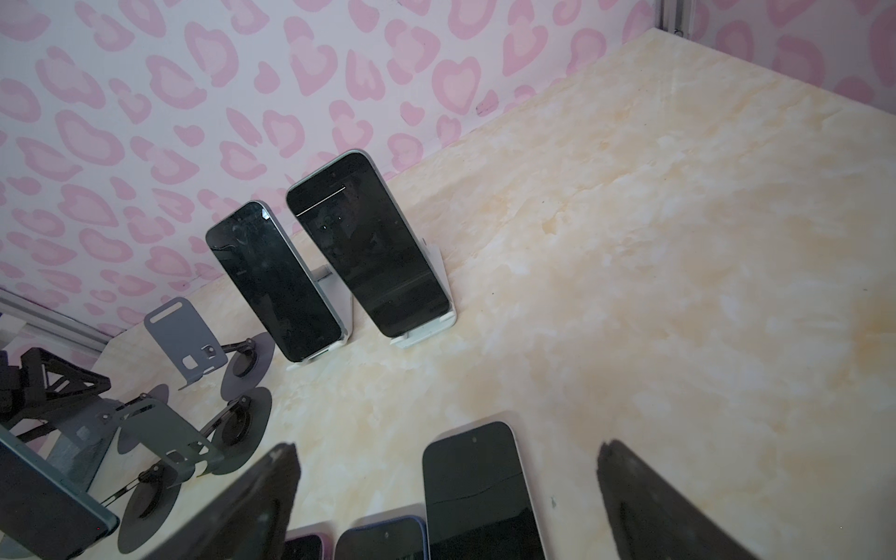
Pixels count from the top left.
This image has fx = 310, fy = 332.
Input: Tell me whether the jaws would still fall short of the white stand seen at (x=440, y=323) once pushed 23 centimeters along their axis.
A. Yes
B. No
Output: B. No
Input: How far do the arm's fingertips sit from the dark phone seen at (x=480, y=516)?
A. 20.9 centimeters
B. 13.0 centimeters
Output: B. 13.0 centimeters
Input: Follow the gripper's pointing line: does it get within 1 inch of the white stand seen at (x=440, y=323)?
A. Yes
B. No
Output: B. No
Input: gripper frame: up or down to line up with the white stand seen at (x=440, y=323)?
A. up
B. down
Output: B. down
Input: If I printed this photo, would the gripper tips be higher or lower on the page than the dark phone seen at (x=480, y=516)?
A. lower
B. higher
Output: B. higher
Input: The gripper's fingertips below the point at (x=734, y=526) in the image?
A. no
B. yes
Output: A. no
